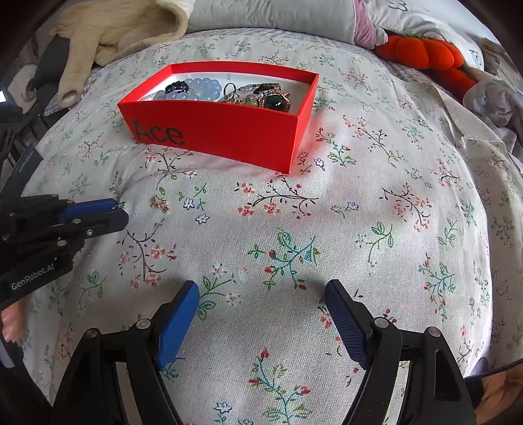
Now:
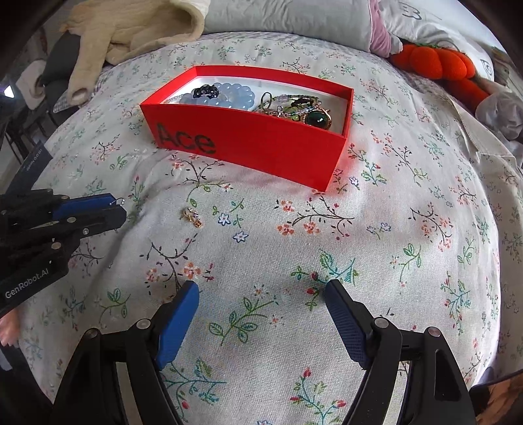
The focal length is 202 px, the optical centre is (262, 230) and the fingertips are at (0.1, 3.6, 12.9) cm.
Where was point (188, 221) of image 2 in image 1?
[157, 208]
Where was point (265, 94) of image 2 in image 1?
[228, 85]
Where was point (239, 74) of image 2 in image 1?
[210, 69]
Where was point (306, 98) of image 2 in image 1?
[267, 85]
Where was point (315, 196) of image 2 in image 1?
[277, 178]
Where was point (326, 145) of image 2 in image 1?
[282, 127]
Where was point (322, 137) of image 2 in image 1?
[278, 119]
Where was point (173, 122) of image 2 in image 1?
[146, 118]
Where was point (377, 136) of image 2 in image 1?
[349, 120]
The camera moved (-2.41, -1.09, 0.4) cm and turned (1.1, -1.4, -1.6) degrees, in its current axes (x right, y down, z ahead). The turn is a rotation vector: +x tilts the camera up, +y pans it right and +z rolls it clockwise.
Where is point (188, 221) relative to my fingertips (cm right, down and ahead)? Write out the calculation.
Match in image 1: (157, 208)
Lens distortion: too large to triangulate
Estimated depth ≈ 14.1 cm
Right of the camera ≈ -5.4 cm
Down from the camera ≈ -0.7 cm
From the fingertips = (right, down, depth) - fingertips = (-5.4, -0.7, 14.1) - (0.1, 3.6, 12.9) = (-5.5, -4.3, 1.2) cm
Between the fingers? no
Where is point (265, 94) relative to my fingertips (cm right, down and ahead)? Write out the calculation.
Match in image 1: (228, 85)
Lens distortion: too large to triangulate
Estimated depth ≈ 16.0 cm
Right of the camera ≈ 0.3 cm
Down from the camera ≈ -12.8 cm
From the fingertips = (right, down, depth) - fingertips = (0.3, -12.8, 16.0) - (0.1, 3.6, 12.9) = (0.2, -16.4, 3.1) cm
Between the fingers? no
